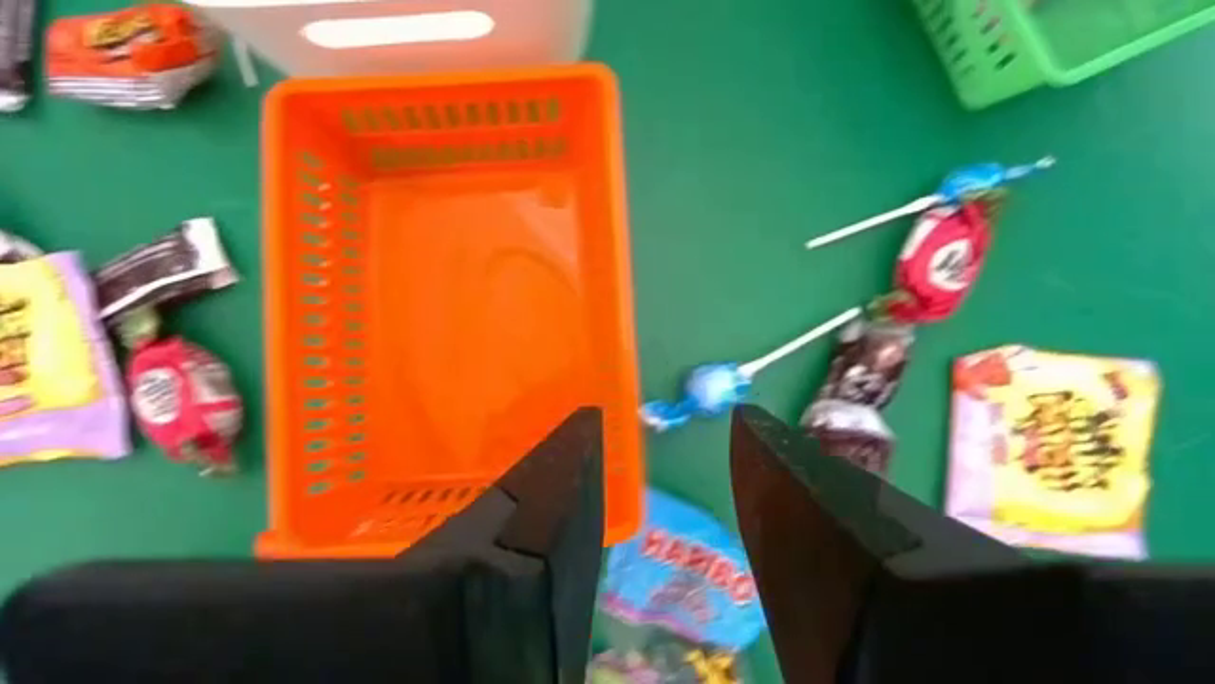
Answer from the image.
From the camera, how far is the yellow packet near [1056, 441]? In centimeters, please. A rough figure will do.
24 cm.
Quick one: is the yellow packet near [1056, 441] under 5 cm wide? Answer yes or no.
No.
